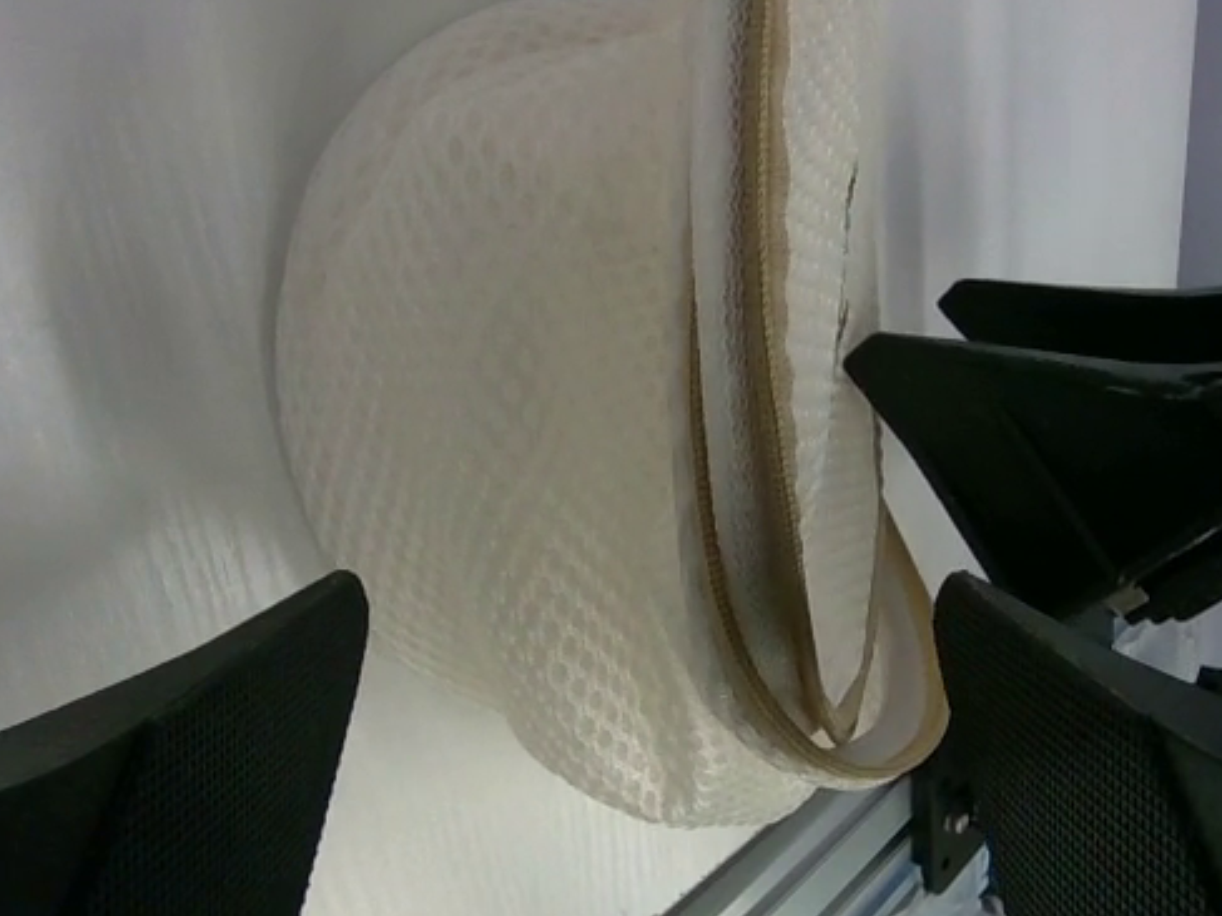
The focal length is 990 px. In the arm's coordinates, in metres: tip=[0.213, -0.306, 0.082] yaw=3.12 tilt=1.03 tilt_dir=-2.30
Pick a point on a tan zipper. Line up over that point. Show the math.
Tan zipper: at (776, 480)
Spot straight below the gripper: (647, 605)
Error right in the image ≈ -0.003 m
Error up in the image ≈ 0.022 m
Image right, in the arm's axes = (cos(yaw), sin(yaw)) = (cos(3.12), sin(3.12)) = (-1.000, 0.022)
Image up, in the arm's axes = (-sin(yaw), cos(yaw)) = (-0.022, -1.000)
Move = error right × image right + error up × image up = -0.003 × (-1.000, 0.022) + 0.022 × (-0.022, -1.000) = (0.003, -0.022) m
Target = tip + move = (0.213, -0.306) + (0.003, -0.022) = (0.216, -0.328) m
Distance to move = √(0.003² + (-0.022)²) = 0.022 m
Lined up before the move (within 0.02 m)? 0.022 ≥ 0.02, so no
